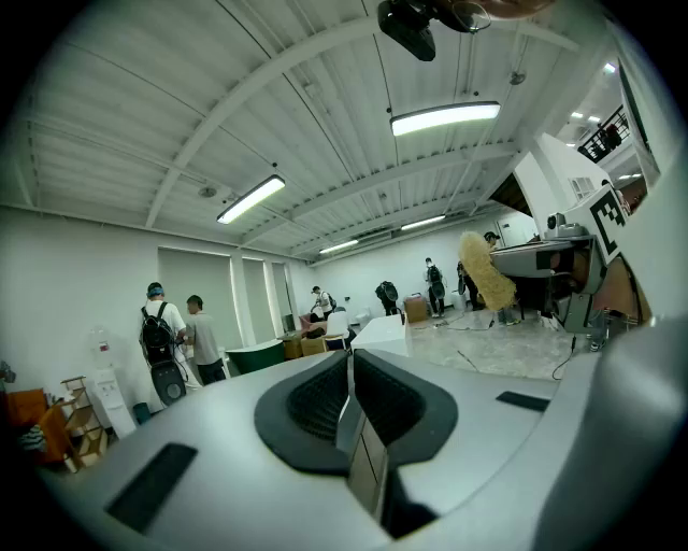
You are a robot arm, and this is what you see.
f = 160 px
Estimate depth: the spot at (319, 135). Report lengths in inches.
Around 52.7 in.
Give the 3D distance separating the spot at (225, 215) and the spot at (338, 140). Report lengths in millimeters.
Roughly 1641 mm.
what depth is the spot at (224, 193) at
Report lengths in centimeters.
140.2 cm or so.
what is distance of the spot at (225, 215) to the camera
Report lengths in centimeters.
The depth is 173.3 cm.
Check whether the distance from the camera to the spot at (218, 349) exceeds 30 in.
Yes
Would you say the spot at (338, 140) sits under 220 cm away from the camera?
Yes
